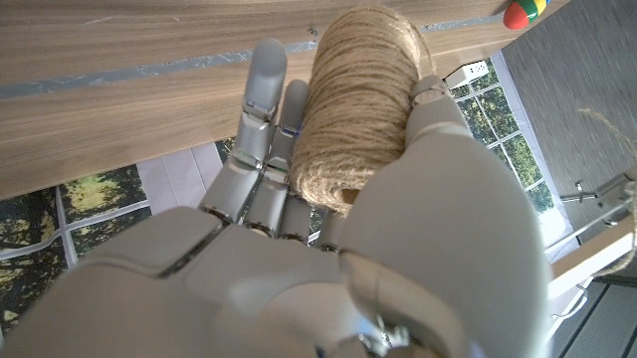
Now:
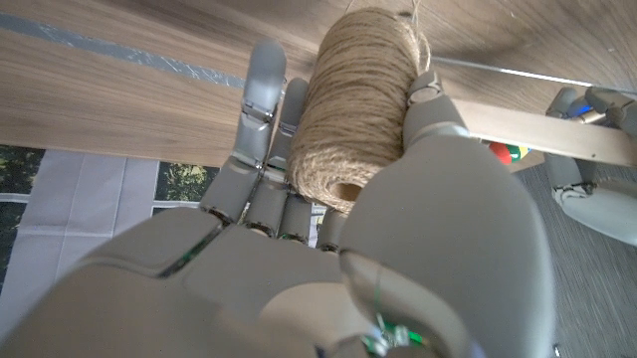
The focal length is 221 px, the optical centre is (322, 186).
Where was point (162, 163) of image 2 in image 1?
[217, 142]
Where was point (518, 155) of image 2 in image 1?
[536, 13]
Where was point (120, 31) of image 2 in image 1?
[190, 47]
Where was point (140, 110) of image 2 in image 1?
[202, 105]
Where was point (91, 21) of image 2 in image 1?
[170, 49]
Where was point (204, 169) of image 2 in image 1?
hidden
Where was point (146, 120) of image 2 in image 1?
[206, 111]
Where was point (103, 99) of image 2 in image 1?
[176, 107]
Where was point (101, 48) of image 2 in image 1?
[176, 67]
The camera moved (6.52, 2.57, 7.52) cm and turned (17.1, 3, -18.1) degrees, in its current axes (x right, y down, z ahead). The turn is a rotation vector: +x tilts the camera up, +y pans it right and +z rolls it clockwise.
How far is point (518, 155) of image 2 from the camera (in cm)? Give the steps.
Same point in image 1: (536, 13)
Lens distortion: small, but non-square pixels can throw off triangulation
Depth by eye ~ 45.0 cm
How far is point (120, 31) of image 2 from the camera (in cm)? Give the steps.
Same point in image 1: (190, 47)
Lens distortion: small, but non-square pixels can throw off triangulation
Depth by eye ~ 20.6 cm
